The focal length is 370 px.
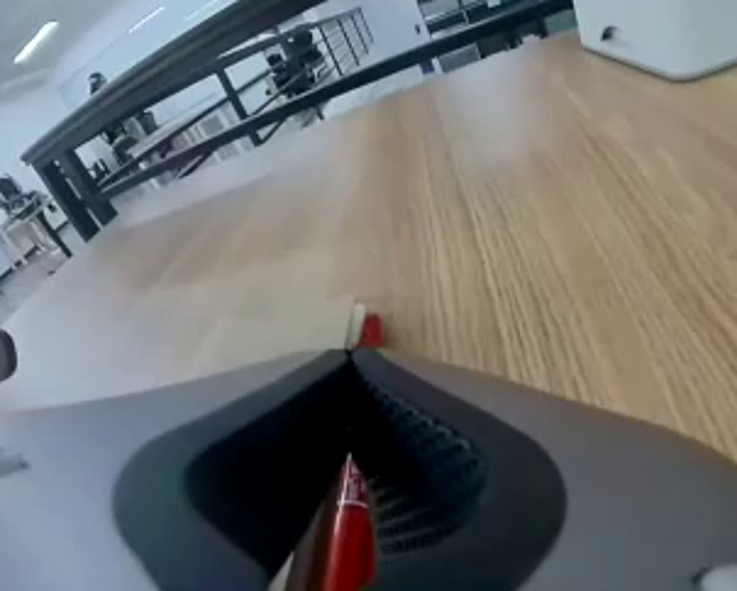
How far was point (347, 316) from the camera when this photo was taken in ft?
0.663

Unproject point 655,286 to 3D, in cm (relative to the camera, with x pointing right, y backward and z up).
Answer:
(12.4, -14.4, -0.4)

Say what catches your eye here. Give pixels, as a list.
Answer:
- red pen [340,572]

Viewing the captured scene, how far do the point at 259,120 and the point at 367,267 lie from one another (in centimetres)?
61.3

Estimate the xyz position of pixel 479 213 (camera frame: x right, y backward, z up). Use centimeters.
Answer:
(7.2, -23.1, 5.0)

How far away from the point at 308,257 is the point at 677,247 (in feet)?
0.755

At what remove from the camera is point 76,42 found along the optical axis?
393.1 cm

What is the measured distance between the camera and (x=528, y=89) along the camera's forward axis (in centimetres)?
33.3

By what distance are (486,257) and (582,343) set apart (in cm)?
7.4

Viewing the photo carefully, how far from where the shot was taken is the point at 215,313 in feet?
0.894

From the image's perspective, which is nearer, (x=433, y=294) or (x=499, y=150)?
(x=433, y=294)

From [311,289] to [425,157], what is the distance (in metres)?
0.165

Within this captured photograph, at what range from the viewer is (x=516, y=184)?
0.236 metres

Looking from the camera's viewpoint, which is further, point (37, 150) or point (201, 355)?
point (37, 150)

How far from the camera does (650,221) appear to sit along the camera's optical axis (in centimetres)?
16.5

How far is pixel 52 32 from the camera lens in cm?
372.3

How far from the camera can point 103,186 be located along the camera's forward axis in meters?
0.959
